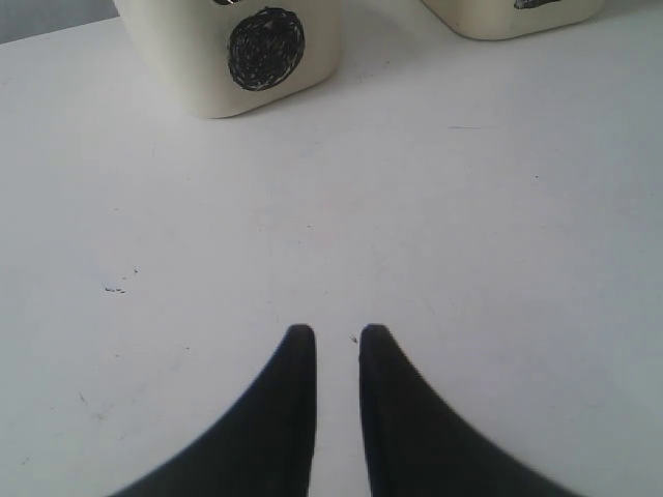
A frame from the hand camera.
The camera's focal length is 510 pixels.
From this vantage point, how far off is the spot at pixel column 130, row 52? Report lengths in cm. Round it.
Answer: 56 cm
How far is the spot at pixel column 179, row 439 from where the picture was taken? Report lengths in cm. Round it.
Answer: 23 cm
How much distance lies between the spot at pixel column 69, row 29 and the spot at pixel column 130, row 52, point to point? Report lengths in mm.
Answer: 134 mm
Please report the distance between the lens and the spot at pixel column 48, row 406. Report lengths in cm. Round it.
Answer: 25 cm
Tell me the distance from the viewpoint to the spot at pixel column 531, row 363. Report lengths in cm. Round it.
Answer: 24 cm
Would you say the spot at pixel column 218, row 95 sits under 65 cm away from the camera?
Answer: yes
